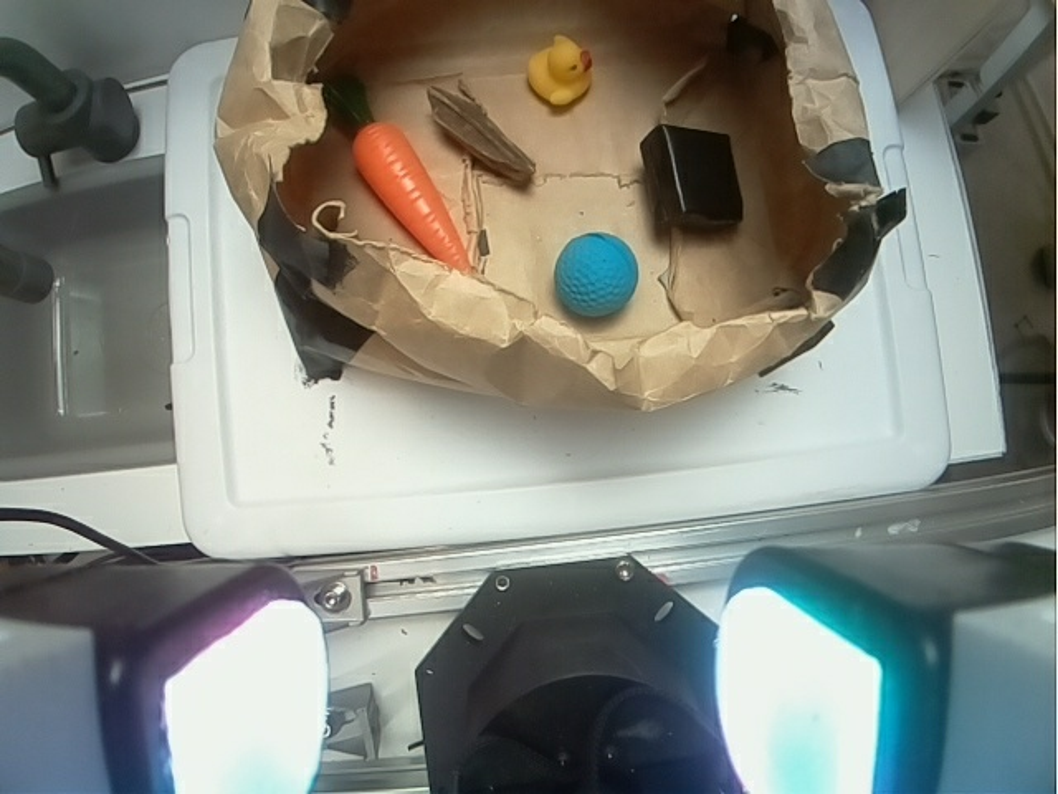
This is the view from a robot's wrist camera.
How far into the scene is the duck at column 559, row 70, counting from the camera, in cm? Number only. 28
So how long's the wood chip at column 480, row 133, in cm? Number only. 7
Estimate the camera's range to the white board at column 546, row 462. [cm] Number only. 28
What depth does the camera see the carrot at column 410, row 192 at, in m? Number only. 0.27
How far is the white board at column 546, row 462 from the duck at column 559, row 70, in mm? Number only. 204
